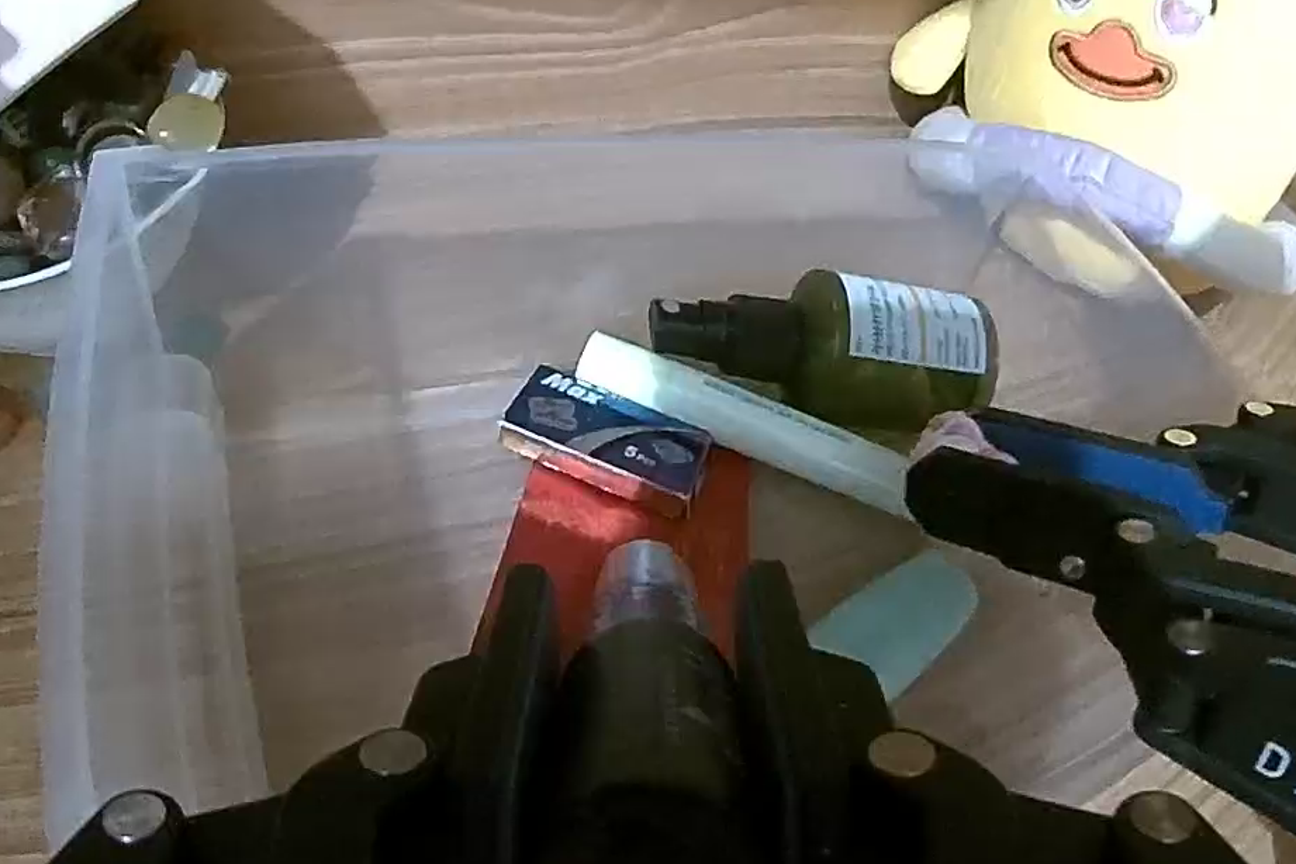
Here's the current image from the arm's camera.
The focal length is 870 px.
Of the dark bottle at (x=857, y=348) and the yellow chick plush, how many sit further right in the photo than the yellow chick plush: none or one?
A. one
B. none
B
If a cloth is pulled across the picture starting from the left edge, which gets covered first: the yellow chick plush or the dark bottle at (x=857, y=348)?
A. the yellow chick plush
B. the dark bottle
B
